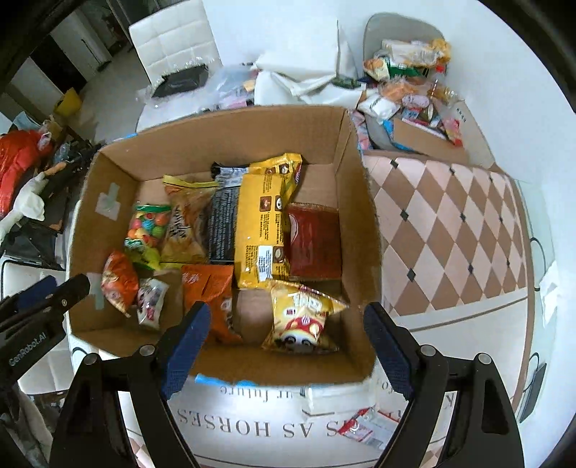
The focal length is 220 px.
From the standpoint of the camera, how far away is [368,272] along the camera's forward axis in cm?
17.2

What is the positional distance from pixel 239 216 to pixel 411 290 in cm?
23.4

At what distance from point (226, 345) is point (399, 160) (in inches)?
13.86

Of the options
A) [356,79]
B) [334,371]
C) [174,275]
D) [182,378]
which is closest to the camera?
[182,378]

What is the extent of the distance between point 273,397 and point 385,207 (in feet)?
0.952

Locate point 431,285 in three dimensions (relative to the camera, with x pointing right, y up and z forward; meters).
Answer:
(0.199, -0.056, 0.254)

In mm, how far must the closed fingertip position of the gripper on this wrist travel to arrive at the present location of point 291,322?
97

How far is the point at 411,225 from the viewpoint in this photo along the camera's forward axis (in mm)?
273

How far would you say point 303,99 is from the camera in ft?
2.174

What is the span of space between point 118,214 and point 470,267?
0.544 metres

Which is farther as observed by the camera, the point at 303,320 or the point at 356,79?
the point at 356,79

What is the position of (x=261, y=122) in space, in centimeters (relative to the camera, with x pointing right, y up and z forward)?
(-2.7, 13.0, 21.2)

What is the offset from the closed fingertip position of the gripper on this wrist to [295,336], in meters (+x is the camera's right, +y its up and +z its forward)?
(0.008, -0.054, 0.076)

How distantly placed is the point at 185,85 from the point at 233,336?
3.333 ft

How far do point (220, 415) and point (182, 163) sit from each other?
35.5cm

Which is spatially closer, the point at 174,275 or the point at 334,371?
the point at 334,371

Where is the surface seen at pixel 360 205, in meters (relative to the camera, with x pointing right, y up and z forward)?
(0.066, 0.035, 0.190)

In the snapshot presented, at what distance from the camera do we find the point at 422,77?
0.519 meters

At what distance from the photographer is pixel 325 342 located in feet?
0.673

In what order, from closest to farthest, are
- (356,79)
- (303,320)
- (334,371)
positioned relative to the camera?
1. (334,371)
2. (303,320)
3. (356,79)

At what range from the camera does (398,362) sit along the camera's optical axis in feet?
0.225

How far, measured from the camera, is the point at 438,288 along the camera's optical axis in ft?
0.828

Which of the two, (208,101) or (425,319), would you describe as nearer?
(425,319)

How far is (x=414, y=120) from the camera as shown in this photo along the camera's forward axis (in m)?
0.617

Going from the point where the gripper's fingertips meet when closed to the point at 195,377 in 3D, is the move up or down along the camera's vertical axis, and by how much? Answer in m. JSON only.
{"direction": "down", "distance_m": 0.067}

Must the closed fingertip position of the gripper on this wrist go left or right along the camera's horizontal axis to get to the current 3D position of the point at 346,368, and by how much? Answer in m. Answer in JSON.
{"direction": "right", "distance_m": 0.050}

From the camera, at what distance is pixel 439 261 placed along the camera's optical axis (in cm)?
26.0
